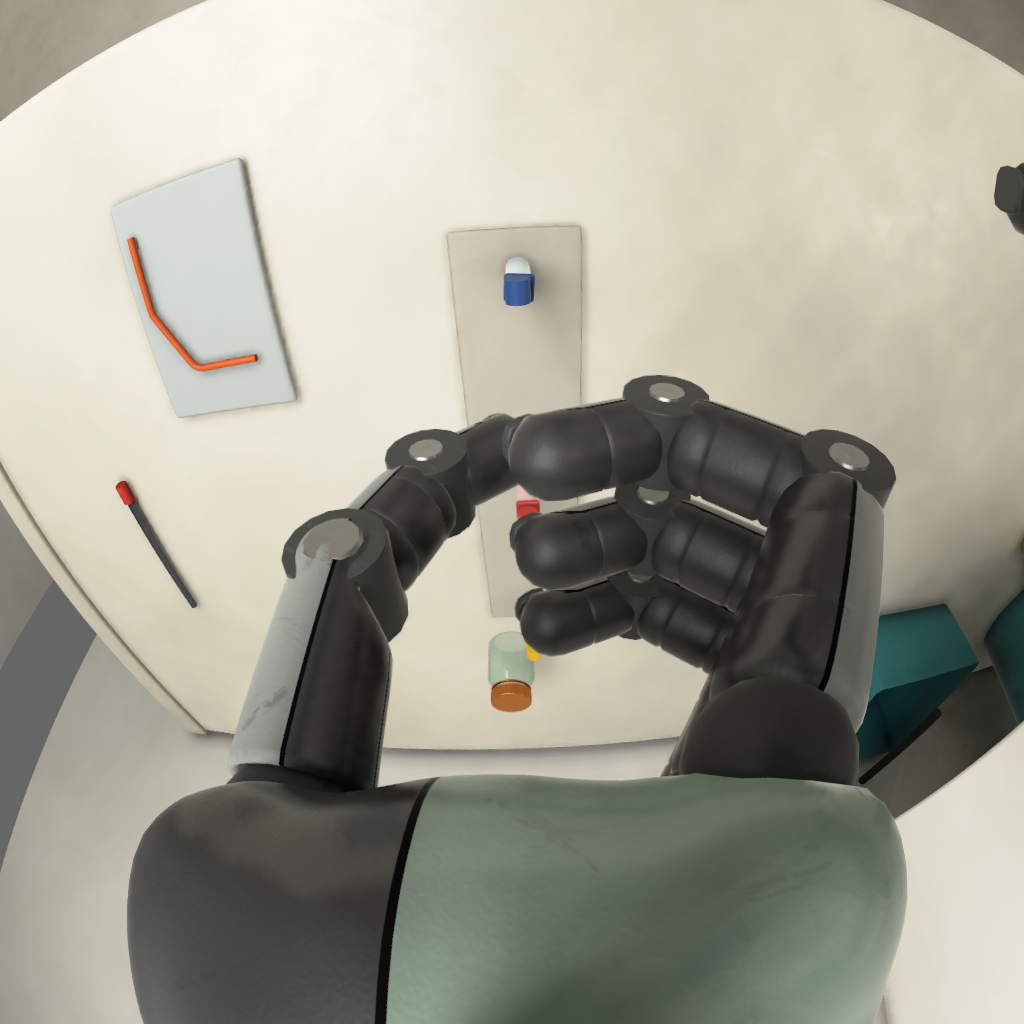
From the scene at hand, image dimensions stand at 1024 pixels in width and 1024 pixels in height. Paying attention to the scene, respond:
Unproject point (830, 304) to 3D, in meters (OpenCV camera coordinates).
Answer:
(0.279, -0.182, 0.368)

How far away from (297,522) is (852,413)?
595 millimetres

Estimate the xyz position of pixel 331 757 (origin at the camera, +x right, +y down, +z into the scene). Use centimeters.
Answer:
(-2.5, 3.3, 6.2)

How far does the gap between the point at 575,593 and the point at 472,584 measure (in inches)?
19.03

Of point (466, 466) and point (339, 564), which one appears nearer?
point (339, 564)

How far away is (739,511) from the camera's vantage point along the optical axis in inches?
3.21

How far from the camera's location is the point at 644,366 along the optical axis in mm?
416

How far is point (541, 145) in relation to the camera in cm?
30.1

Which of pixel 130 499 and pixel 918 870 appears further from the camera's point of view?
pixel 130 499

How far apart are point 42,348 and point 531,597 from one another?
596mm

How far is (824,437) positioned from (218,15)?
0.464 metres

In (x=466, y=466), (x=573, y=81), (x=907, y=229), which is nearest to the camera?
(x=466, y=466)

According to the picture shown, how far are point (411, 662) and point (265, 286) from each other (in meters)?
0.524

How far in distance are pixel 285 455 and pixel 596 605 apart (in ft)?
1.438

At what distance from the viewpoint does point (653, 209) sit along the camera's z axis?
330 millimetres

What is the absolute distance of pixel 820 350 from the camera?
39.7 cm

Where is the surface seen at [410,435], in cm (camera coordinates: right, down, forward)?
(-2.4, -1.8, 12.2)

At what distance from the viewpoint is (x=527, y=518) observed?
10.4cm

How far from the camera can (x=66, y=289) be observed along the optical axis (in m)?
0.334

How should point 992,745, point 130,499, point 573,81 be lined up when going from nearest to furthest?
1. point 573,81
2. point 130,499
3. point 992,745

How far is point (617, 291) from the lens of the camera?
1.227 feet

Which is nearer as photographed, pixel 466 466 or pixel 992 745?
pixel 466 466

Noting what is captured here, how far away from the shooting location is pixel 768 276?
1.173 feet
